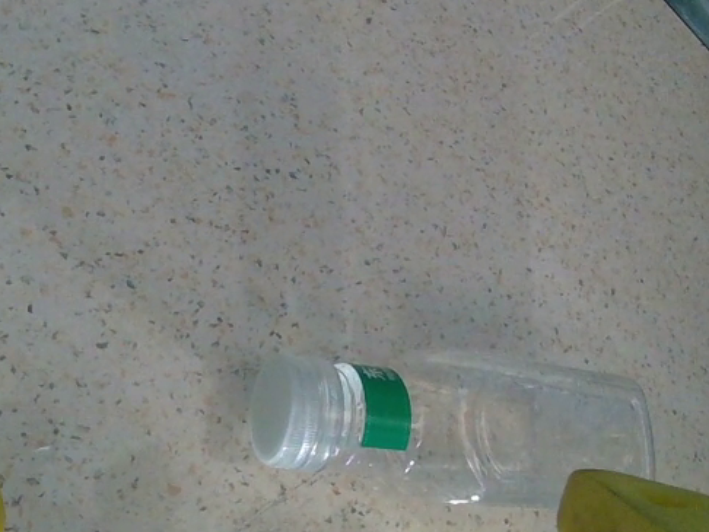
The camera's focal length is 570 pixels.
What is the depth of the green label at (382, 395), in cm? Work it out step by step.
Real size ≈ 2.9 cm
Edge pixels: (379, 367), (388, 447)
Apparent size = √((388 − 379)² + (447 − 367)²) = 81 px
Depth = focal length × real size ÷ apparent size = 570 × 2.9 ÷ 81 = 20.4 cm
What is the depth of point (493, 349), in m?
0.29
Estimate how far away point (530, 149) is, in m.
0.33
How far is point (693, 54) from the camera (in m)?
0.44
